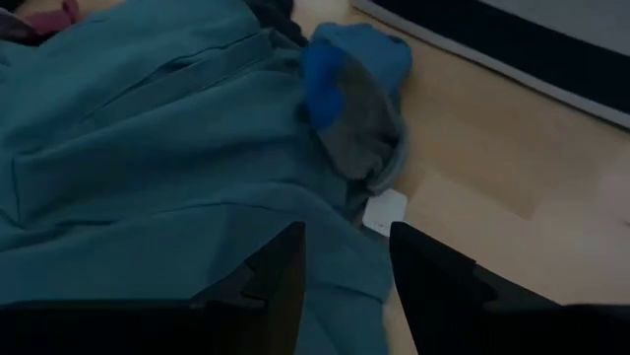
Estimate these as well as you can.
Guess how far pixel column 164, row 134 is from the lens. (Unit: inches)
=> approximately 8.6 inches
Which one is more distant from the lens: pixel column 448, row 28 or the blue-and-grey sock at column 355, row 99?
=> pixel column 448, row 28
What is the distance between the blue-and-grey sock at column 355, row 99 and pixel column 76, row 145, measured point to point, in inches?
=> approximately 7.7 inches
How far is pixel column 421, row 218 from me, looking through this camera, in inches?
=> approximately 11.6 inches
